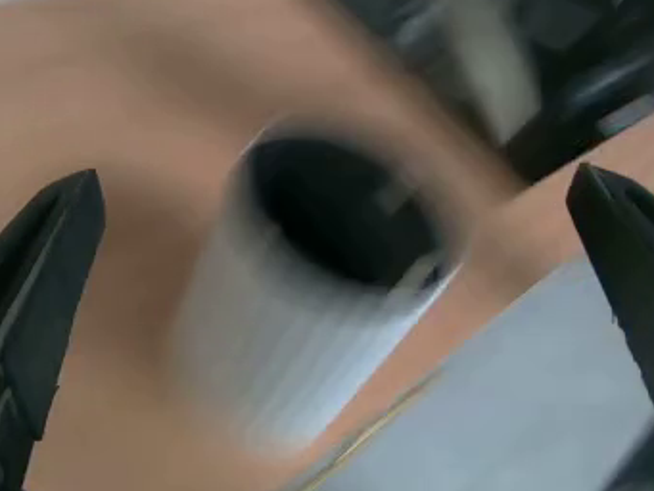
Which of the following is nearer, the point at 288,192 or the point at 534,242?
the point at 288,192

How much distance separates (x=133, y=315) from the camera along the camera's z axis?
1.583 feet

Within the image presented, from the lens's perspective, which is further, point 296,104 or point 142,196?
point 296,104

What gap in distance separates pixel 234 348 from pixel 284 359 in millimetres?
41

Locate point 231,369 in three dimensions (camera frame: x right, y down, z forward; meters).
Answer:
(-0.065, 0.083, 0.418)

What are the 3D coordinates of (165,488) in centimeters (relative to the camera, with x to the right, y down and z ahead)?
(-11.0, 16.5, 42.0)

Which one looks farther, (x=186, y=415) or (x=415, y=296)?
(x=186, y=415)

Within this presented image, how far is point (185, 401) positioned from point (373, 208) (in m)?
0.205

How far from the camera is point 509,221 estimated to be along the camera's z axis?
73.2 cm

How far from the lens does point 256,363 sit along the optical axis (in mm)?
396

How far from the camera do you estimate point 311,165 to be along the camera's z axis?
38.8 centimetres

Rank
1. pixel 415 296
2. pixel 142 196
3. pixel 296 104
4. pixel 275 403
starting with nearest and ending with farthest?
pixel 415 296 → pixel 275 403 → pixel 142 196 → pixel 296 104

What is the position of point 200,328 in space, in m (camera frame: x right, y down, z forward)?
(-0.088, 0.057, 0.429)

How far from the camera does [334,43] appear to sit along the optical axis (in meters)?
0.816

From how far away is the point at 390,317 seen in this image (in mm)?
336

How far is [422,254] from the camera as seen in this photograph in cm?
36.7

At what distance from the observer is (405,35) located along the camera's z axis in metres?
0.888

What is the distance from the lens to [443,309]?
1.985 ft

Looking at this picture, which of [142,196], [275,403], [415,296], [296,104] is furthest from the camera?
[296,104]

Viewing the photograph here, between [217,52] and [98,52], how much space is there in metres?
0.140

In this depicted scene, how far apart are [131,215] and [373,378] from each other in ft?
0.826

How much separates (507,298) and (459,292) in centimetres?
6.1

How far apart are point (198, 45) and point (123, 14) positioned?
9.3 centimetres
